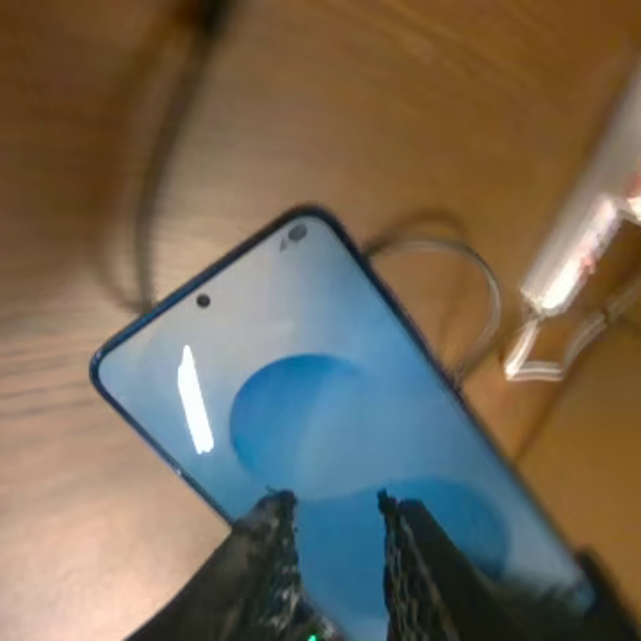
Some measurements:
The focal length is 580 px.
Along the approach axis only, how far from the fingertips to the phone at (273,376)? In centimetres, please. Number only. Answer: 5.9
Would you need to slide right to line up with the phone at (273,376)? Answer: no
